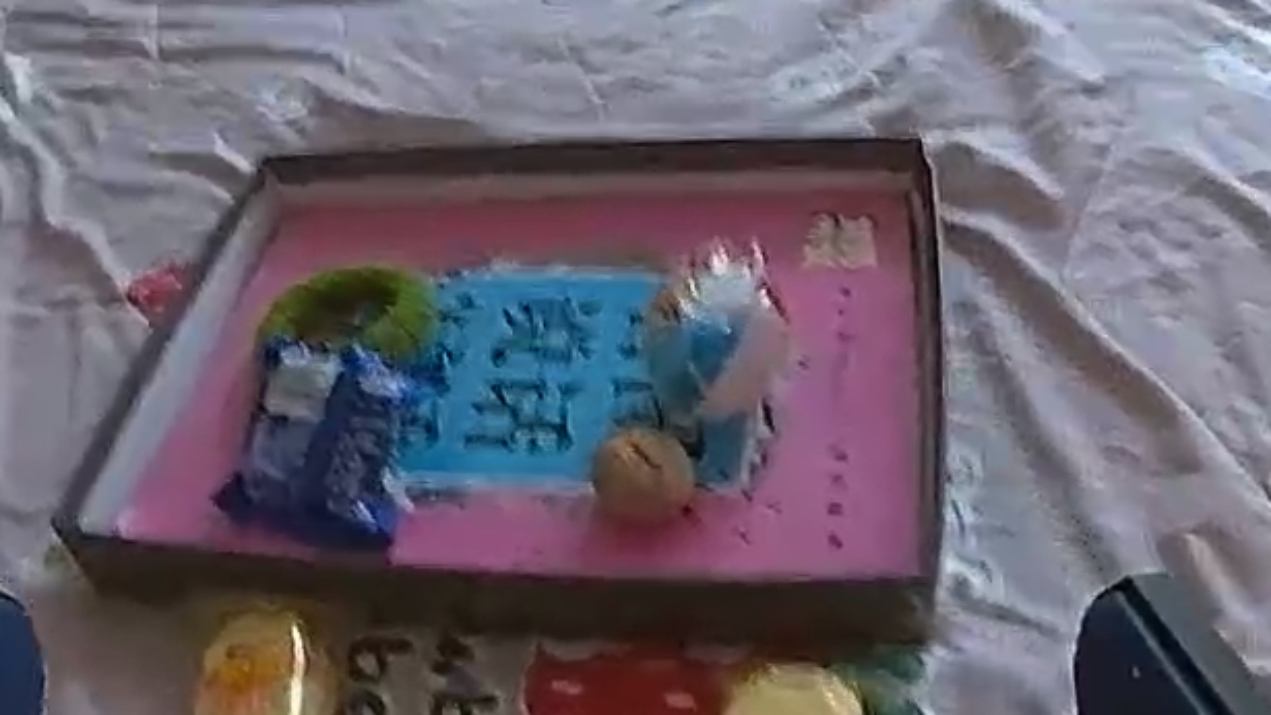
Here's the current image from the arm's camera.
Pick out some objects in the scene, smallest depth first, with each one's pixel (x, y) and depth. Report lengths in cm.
pink shallow box: [838, 536], 39.8 cm
blue snack packet: [317, 468], 43.2 cm
green round object: [393, 313], 49.6 cm

